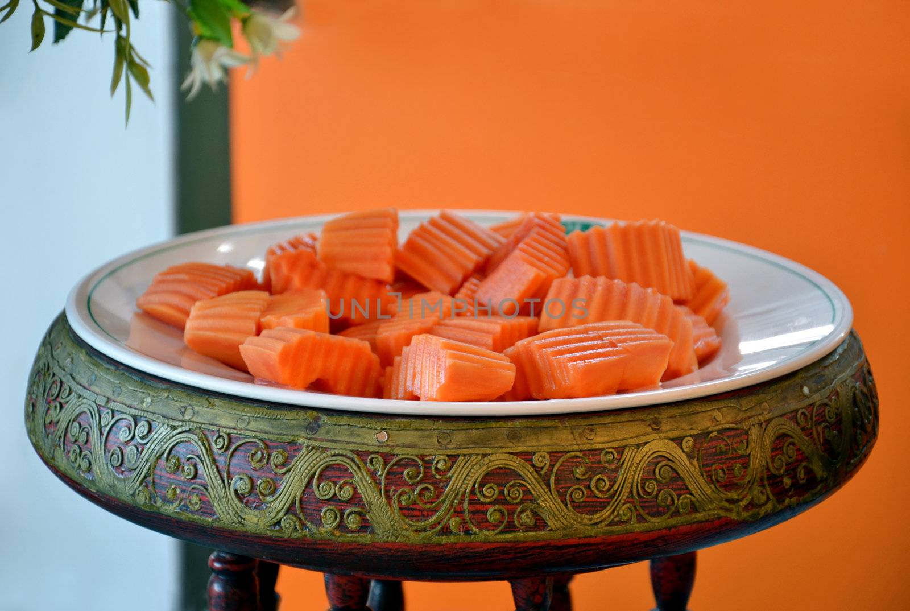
Estimate the real-world distance between the white flower seen at (209, 65) and the white ceramic plate seen at (749, 325).
I get 25.3 cm.
How long is the white ceramic plate seen at (749, 325) at its longest point?
Best guess, 31.9 cm.
